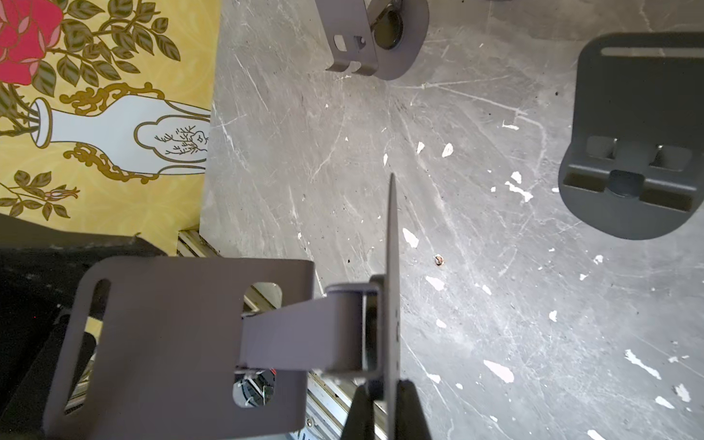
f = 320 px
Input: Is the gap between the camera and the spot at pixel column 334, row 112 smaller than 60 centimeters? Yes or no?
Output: yes
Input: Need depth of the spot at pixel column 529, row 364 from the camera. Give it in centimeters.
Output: 25.7 centimeters, roughly.
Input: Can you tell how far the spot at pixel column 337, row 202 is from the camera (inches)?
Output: The depth is 15.3 inches.
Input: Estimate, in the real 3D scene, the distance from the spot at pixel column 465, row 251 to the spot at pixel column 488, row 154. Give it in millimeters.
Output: Approximately 82 millimeters.
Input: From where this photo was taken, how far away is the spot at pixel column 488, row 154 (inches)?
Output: Depth: 10.5 inches.
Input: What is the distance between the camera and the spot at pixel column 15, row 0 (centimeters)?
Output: Approximately 46.1 centimeters.
